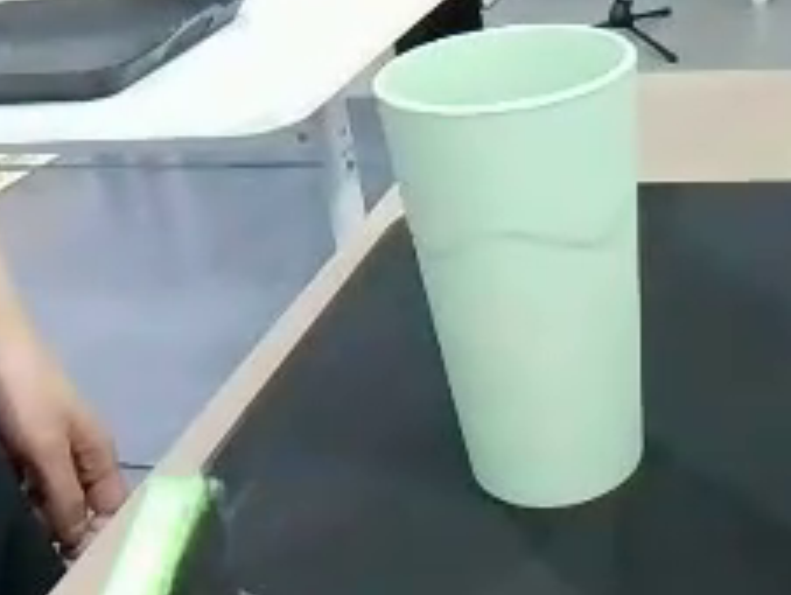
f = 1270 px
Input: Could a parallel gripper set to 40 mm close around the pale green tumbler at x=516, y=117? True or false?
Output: False
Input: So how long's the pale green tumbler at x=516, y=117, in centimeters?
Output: Maybe 17.2 cm.
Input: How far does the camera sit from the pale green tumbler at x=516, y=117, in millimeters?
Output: Its depth is about 380 mm.
